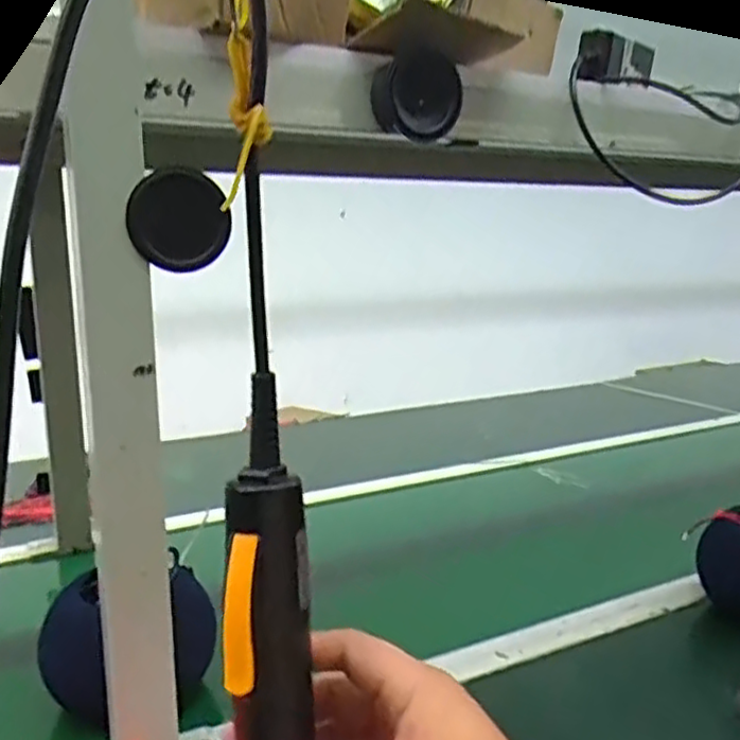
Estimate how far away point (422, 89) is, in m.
0.532
